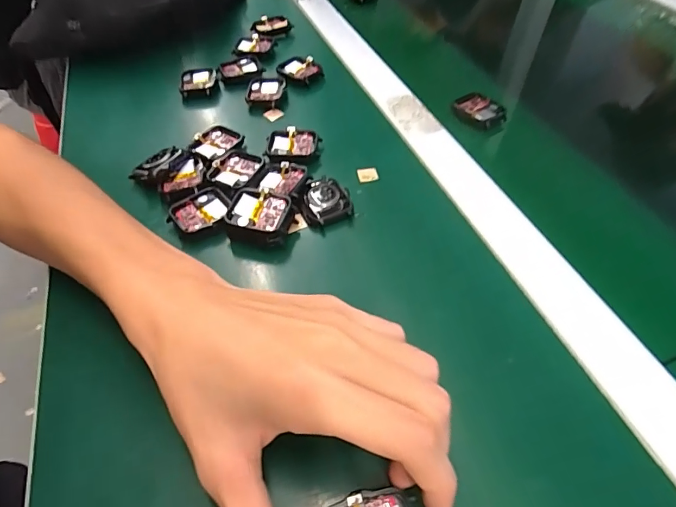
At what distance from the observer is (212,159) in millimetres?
357

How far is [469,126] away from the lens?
416 millimetres

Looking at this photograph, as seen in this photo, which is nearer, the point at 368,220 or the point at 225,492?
the point at 225,492

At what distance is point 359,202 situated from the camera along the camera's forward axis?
34.0 centimetres

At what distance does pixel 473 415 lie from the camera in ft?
0.777

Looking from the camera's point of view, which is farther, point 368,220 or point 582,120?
point 582,120

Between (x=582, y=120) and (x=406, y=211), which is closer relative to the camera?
(x=406, y=211)

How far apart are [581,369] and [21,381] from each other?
1.255 metres

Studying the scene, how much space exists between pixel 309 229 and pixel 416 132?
0.149 metres

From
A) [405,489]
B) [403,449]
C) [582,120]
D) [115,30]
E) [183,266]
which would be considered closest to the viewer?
[403,449]

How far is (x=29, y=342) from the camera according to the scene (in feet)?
3.619

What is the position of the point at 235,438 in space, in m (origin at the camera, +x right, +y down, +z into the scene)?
(-0.044, 0.080, 0.185)

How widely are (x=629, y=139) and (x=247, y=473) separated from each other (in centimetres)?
124.9

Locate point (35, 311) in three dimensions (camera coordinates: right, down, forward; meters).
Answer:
(-0.836, 0.159, 1.152)

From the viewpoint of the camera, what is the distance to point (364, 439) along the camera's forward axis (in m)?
0.169

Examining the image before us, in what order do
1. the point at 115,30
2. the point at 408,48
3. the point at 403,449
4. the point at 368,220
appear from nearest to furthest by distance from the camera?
1. the point at 403,449
2. the point at 368,220
3. the point at 115,30
4. the point at 408,48

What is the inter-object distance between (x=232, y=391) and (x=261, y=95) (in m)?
0.335

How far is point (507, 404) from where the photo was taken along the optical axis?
24.2 cm

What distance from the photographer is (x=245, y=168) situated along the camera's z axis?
0.358m

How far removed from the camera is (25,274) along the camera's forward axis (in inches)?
47.02

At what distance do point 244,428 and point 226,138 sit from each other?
0.886 ft

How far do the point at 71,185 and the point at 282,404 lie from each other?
20.9cm

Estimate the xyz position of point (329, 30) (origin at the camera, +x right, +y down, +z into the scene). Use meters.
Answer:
(-0.012, -0.308, 0.597)
